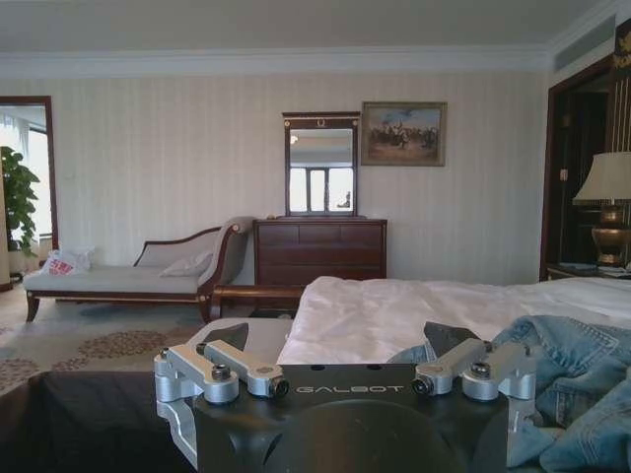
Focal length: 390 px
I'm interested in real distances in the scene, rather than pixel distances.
what is distance between the spot at pixel <242, 95> and the spot at pixel <67, 101>
Reply in plain English.
The estimated distance from the spot at pixel <67, 101> to the spot at pixel <242, 95> is 1.73 m.
Does the spot at pixel <415, 291> lie farther from the camera than the spot at pixel <586, 431>? Write 1 for yes and 0 for no.
1
Verify: the spot at pixel <242, 95> has smaller depth from the camera than the spot at pixel <35, 214>. Write 1 for yes and 0 for no.
1
What's the extra depth of the spot at pixel <540, 89> beyond the spot at pixel <535, 297>? Reply in plain English.
The additional distance from the camera to the spot at pixel <540, 89>, beyond the spot at pixel <535, 297>, is 2.03 m.
how far away is the spot at pixel <67, 101> from the camera in this shot
Reply in plain English.
The spot at pixel <67, 101> is at a depth of 3.79 m.
how far apart the spot at pixel <415, 291> and the spot at pixel <35, 214>
Reply in plain English.
In the real scene, the spot at pixel <415, 291> and the spot at pixel <35, 214> are separated by 5.12 m, point to point.
